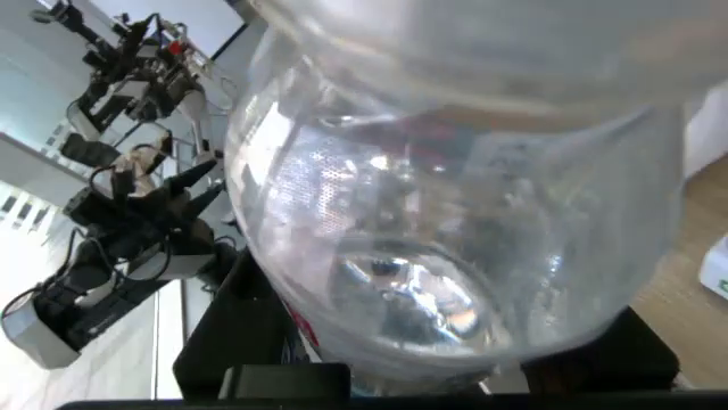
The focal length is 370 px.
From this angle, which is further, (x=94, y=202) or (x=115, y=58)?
(x=115, y=58)

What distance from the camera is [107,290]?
612 mm

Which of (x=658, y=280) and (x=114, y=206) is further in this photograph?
(x=114, y=206)

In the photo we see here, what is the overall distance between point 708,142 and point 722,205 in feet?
0.28

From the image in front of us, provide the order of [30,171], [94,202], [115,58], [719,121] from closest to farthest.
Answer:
[719,121]
[94,202]
[115,58]
[30,171]

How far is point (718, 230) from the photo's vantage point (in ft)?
1.18

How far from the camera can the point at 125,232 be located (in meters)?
0.60

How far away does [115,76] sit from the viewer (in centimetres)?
146.6

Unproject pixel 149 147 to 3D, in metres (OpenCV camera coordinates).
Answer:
(-1.482, -0.391, 2.568)

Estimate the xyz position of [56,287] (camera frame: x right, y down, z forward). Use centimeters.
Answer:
(-48.4, 13.3, 58.0)

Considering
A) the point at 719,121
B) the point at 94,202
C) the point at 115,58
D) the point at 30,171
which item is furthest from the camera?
the point at 30,171

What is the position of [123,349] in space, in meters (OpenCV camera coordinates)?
(-1.271, 0.774, 1.955)

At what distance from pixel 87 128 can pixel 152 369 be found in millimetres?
1112

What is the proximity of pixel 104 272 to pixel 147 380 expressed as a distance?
1.44 metres

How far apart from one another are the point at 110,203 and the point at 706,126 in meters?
0.75

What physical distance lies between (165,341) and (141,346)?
0.568ft

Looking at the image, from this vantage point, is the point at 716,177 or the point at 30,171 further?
the point at 30,171

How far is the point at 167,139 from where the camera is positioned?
2690 millimetres

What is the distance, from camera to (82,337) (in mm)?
618

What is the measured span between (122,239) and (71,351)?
211mm

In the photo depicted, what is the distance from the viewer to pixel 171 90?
5.293 ft

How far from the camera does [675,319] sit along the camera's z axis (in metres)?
0.34

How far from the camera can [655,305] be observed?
0.36 metres
